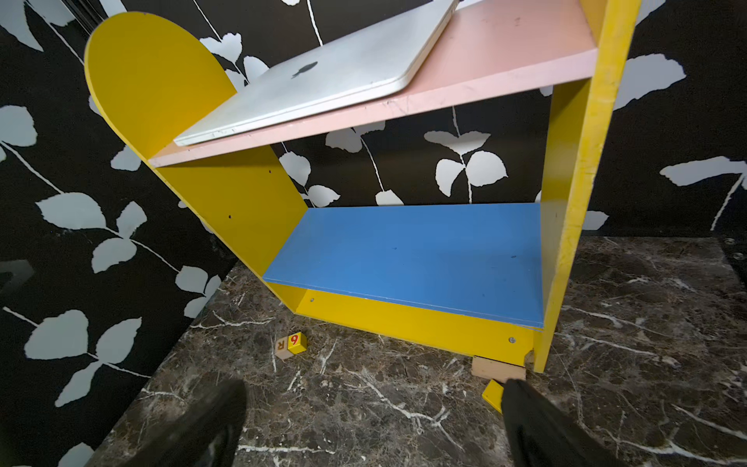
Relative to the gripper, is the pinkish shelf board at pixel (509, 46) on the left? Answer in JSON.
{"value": false}
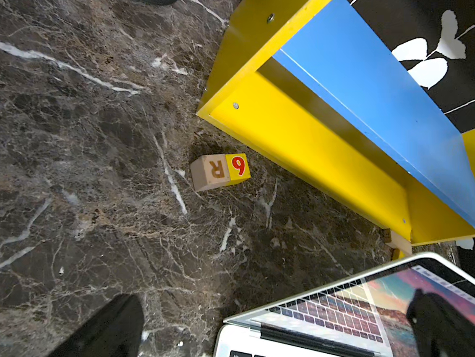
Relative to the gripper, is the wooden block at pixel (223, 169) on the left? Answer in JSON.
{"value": true}
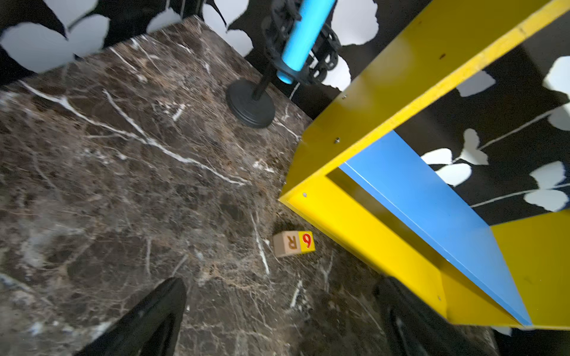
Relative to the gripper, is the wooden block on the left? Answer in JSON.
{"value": false}
